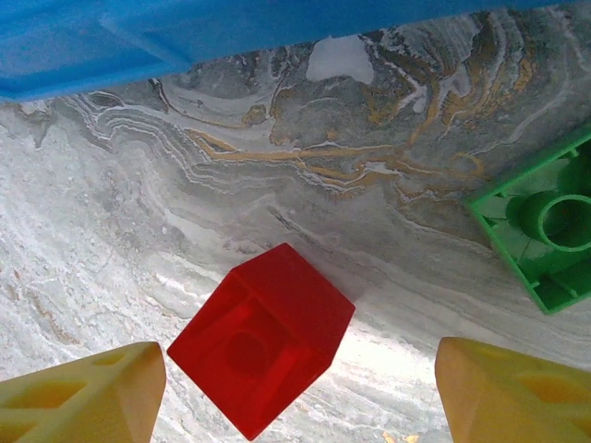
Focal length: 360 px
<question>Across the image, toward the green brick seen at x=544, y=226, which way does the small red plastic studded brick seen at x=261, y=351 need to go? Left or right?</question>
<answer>right</answer>
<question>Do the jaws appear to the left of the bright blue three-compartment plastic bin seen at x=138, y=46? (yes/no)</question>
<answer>no</answer>
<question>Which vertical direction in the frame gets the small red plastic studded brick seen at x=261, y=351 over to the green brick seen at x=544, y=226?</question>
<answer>up</answer>
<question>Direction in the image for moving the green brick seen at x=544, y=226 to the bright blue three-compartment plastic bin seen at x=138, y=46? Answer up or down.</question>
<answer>up</answer>
